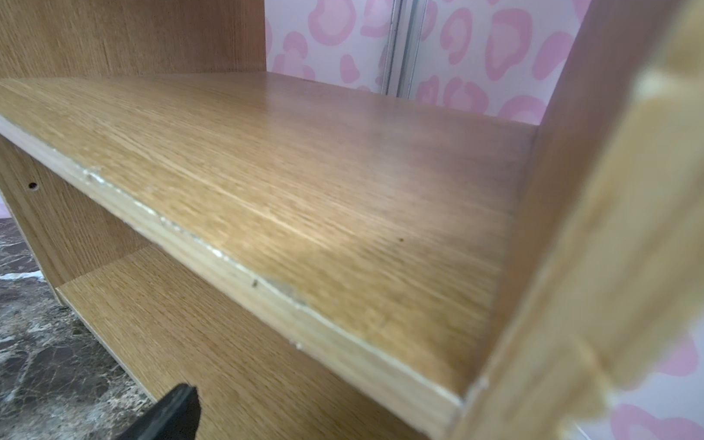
From this vantage point, how far off is the point at column 222, row 266? I need it in centimetres. Just the number.
Answer: 6.3
Distance to the point at column 59, row 414 exceeds distance to the point at column 435, row 234 by how much? I need it in centimetres. Just the number.
Answer: 9.7
I'm wondering how far the point at column 187, row 403 is from the point at column 122, row 351. I need it in centimetres. Just the number.
Answer: 17.0
how much further is the point at column 449, row 5 than the point at column 122, row 351 from the cam
I need it in centimetres. Just the number.
Answer: 20.0
In this image, is the point at column 73, row 149 over 5.1 centimeters away from the camera?
Answer: Yes.
How far into the scene is the point at column 187, row 403, counting from the camera? I need it in centimetres. Just the number.
Answer: 8.1
